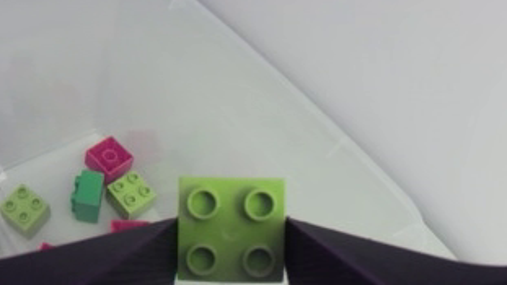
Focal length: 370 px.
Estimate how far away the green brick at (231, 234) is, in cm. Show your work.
Real size ≈ 2.9 cm
Edge pixels: (231, 282), (232, 178)
Apparent size = √((232 − 231)² + (282 − 178)²) = 104 px
Depth = focal length × real size ÷ apparent size = 370 × 2.9 ÷ 104 = 10.3 cm
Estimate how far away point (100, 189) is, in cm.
27.9
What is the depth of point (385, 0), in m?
0.39
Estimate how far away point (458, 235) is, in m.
0.41
